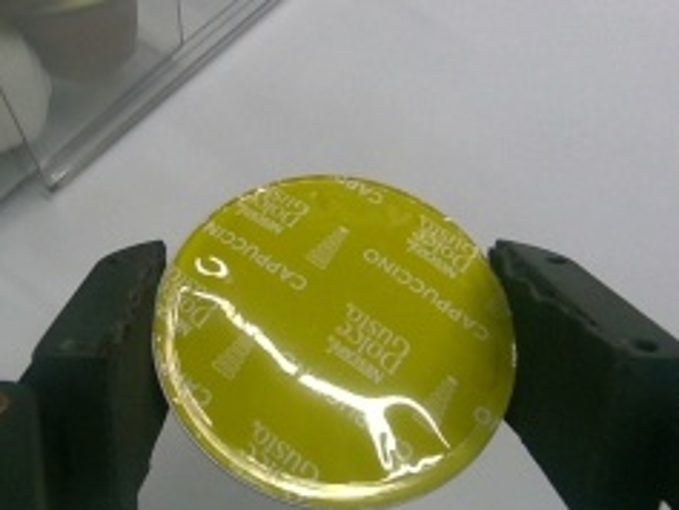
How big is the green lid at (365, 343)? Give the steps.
True span ~ 5.0 cm
Edges: (156, 343), (511, 343)
Span in pixels = 511 - 156 = 355 px
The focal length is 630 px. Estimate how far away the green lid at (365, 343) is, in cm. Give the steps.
Distance = focal length * true span / span in pixels = 630 * 5.0 / 355 = 8.9 cm
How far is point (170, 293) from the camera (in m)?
0.090
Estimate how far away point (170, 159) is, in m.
0.231
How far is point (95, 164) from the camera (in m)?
0.228
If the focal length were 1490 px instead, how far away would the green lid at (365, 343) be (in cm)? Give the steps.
Distance = focal length * true span / span in pixels = 1490 * 5.0 / 355 = 21.0 cm
